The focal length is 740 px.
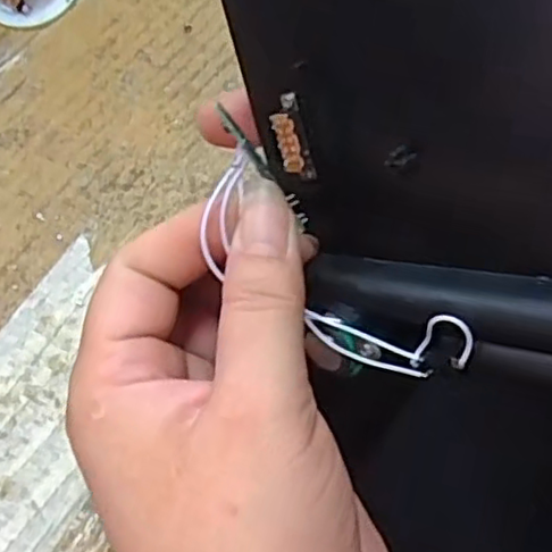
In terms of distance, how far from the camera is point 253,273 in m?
0.18

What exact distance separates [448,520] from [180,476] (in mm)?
117

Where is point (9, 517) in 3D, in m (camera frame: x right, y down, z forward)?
(-0.086, 0.078, 0.239)

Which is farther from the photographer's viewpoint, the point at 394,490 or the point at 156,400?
the point at 394,490

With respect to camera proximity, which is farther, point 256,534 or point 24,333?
point 24,333

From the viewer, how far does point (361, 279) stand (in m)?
0.20

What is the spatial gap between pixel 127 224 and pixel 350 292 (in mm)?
107

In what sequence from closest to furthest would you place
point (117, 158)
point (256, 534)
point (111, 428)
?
point (256, 534), point (111, 428), point (117, 158)

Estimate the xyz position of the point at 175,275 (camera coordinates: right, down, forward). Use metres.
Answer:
(-0.027, 0.000, 0.196)

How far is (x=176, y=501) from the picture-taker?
0.510ft

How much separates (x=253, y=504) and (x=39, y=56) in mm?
220

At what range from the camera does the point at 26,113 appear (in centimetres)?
28.8

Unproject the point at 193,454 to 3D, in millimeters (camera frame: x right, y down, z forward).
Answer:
(-17, 37, 157)

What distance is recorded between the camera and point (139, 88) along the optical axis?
29.3 cm

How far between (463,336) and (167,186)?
14.2 centimetres

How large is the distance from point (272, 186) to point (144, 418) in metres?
0.06

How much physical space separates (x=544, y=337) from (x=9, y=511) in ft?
0.57

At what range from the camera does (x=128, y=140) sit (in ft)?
0.94

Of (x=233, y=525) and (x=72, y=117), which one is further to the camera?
(x=72, y=117)

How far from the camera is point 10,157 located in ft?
0.92

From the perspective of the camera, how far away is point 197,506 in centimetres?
15.3

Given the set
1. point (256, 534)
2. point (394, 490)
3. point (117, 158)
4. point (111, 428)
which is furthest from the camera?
point (117, 158)

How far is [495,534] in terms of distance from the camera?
237mm
